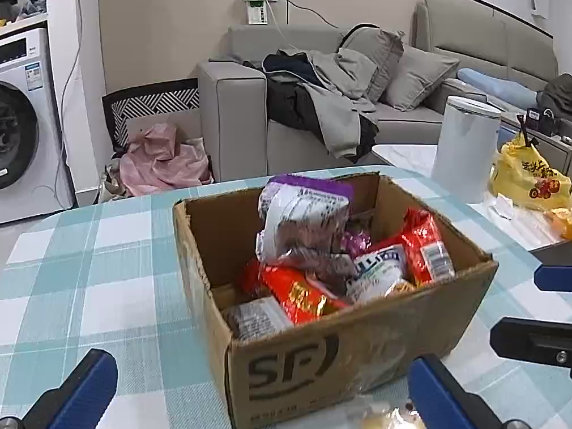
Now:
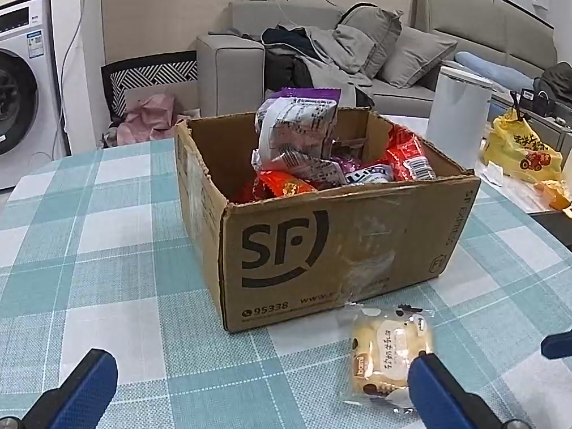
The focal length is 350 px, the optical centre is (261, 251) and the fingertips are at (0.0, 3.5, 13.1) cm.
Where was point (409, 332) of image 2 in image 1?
out of view
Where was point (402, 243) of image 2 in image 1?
[414, 337]
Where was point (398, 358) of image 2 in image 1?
out of view
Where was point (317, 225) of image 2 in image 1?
[327, 347]
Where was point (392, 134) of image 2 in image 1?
[406, 219]
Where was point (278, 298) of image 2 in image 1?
[287, 403]
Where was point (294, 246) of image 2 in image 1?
[303, 366]
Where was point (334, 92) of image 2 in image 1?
[344, 176]
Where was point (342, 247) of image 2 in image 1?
[352, 357]
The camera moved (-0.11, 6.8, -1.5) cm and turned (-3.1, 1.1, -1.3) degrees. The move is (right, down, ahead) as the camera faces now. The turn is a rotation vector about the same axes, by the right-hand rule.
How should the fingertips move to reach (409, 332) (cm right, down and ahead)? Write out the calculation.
In image 1: out of view, so can't triangulate
Depth ≈ 25.2 cm
Right of the camera ≈ 11.6 cm
Down from the camera ≈ 6.4 cm
Offset = (right, down, depth) − fingertips = (11.6, 6.4, 25.2) − (0.0, 3.5, 13.1) = (11.6, 2.9, 12.1) cm
Between the fingers? no
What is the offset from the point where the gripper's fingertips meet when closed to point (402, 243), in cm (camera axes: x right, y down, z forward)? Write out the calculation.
In image 1: (414, 337)
Lens distortion: too large to triangulate
Depth ≈ 28.3 cm
Right of the camera ≈ 12.1 cm
Down from the camera ≈ -0.7 cm
Offset = (right, down, depth) − fingertips = (12.1, -0.7, 28.3) − (0.0, 3.5, 13.1) = (12.1, -4.2, 15.2) cm
Between the fingers? no
